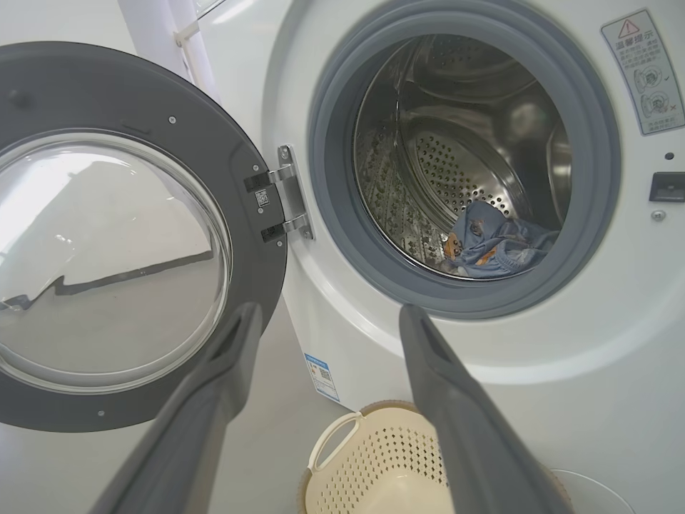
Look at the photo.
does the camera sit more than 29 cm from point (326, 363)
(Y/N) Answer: Y.
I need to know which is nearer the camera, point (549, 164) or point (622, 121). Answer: Point (622, 121).
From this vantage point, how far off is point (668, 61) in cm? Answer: Roughly 22.0 cm.
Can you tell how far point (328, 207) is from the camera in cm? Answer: Roughly 47.1 cm.
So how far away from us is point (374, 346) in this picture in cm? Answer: Roughly 51.9 cm.
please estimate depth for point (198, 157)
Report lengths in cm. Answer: Roughly 39.6 cm.
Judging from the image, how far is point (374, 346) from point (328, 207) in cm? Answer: Roughly 21.5 cm.
